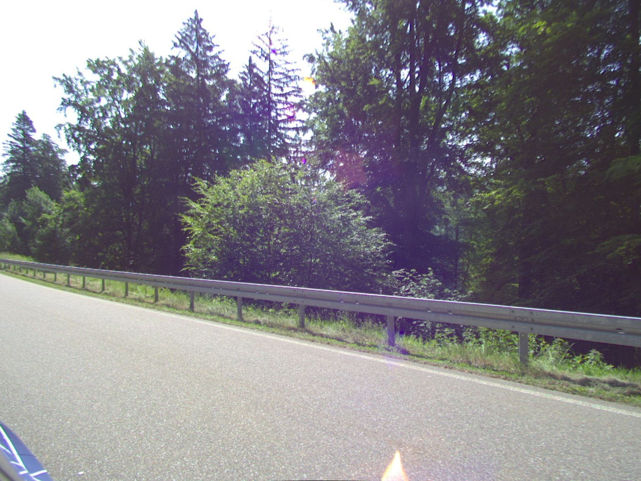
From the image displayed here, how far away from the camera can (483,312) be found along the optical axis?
14446mm

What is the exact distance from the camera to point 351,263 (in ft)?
51.5

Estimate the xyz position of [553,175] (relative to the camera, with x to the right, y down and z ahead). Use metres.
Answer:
(8.35, -2.25, 14.26)

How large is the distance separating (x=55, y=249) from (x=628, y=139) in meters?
37.4

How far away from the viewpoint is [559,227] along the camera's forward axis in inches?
579

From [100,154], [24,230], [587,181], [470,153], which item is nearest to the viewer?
[587,181]

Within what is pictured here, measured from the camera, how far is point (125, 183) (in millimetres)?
43851

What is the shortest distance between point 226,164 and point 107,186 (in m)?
13.9

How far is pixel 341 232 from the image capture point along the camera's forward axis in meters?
16.5

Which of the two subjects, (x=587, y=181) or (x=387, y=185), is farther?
(x=387, y=185)

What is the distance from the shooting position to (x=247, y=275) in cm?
1726

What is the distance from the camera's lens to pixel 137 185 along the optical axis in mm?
45173

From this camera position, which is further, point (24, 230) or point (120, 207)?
point (24, 230)

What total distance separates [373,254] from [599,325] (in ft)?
26.4

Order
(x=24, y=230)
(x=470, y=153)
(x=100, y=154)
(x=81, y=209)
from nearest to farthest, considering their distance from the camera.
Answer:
1. (x=470, y=153)
2. (x=100, y=154)
3. (x=81, y=209)
4. (x=24, y=230)

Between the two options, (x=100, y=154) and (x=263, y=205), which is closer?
(x=263, y=205)

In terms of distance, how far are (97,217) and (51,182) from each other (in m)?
43.7

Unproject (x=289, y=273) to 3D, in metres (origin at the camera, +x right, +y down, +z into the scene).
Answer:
(-1.25, 1.30, 16.29)

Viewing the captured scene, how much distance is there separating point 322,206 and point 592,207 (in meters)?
8.96

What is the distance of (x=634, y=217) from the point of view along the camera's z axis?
13724 mm

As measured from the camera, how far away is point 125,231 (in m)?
42.9

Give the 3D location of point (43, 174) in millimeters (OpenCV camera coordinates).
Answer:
(-54931, -12807, 79563)

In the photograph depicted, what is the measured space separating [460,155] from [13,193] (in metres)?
84.3
